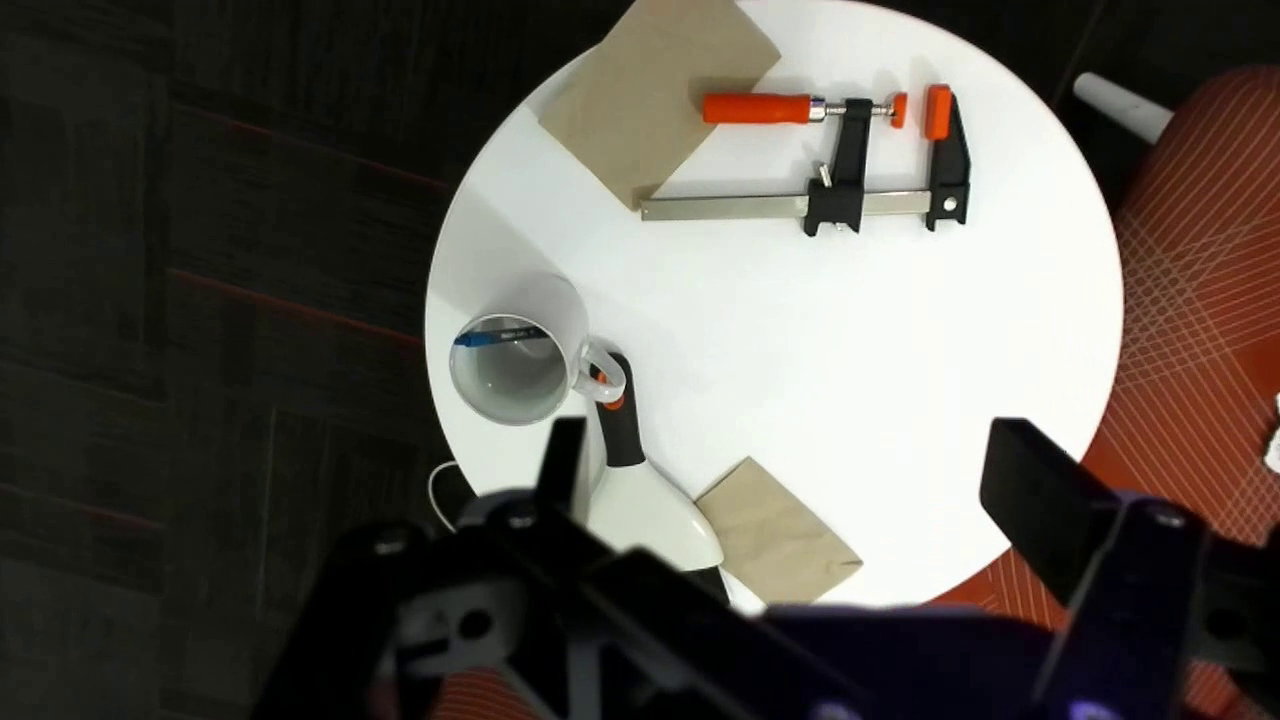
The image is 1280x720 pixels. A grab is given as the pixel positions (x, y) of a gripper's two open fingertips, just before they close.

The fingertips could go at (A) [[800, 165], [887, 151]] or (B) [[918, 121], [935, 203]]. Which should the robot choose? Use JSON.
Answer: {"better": "A", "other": "too_narrow"}

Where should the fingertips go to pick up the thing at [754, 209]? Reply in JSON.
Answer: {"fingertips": [[791, 173], [883, 158]]}

